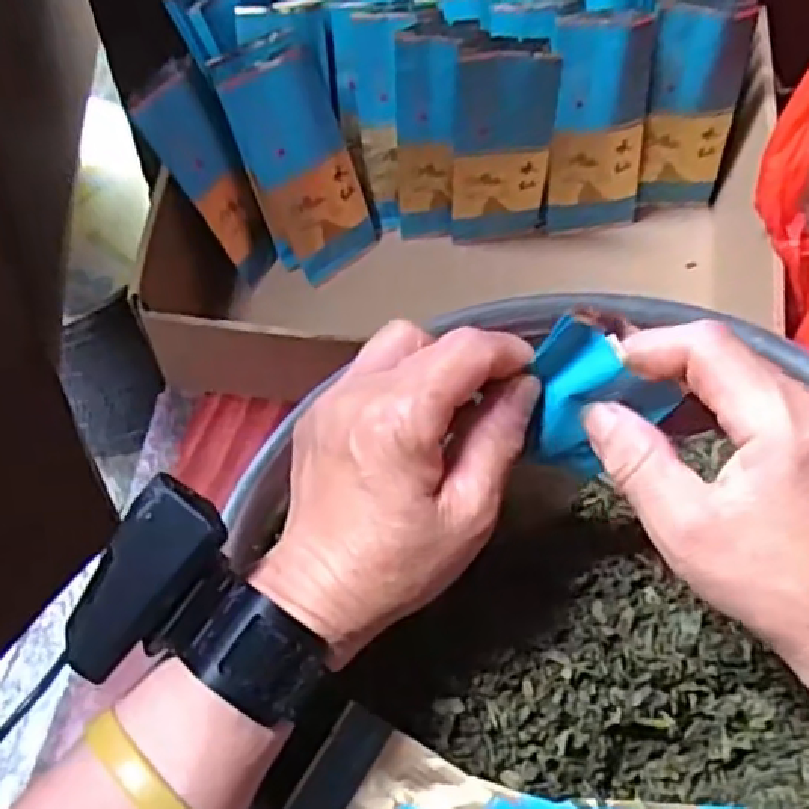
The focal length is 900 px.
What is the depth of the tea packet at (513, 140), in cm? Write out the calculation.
Endpoints: (509, 40), (502, 238)
True size: about 11.7 cm
Size in pixels = sqrt((509 - 502)^2 + (238 - 40)^2) = 198 px
Depth = focal length * true size / size in pixels = 900 * 11.7 / 198 = 53.2 cm
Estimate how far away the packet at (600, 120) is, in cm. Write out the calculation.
Endpoints: (606, 9), (595, 226)
True size: about 13.1 cm
Size in pixels = sqrt((606 - 595)^2 + (226 - 9)^2) = 217 px
Depth = focal length * true size / size in pixels = 900 * 13.1 / 217 = 54.3 cm
